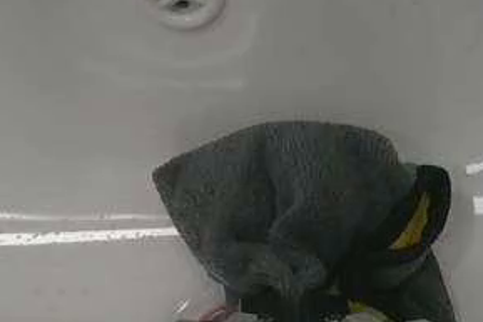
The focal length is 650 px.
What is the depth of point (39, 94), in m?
0.238
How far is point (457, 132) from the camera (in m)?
0.221
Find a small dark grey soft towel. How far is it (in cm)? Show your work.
Position in the image: (271, 202)
Edges: (206, 268), (332, 123)
Span in the image = √((332 − 206)² + (268 − 123)²) = 192 px
Physical span ≈ 6.2 cm
Distance = focal length × physical span ÷ span in the image = 650 × 6.2 ÷ 192 = 21.0 cm
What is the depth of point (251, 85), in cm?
22.9
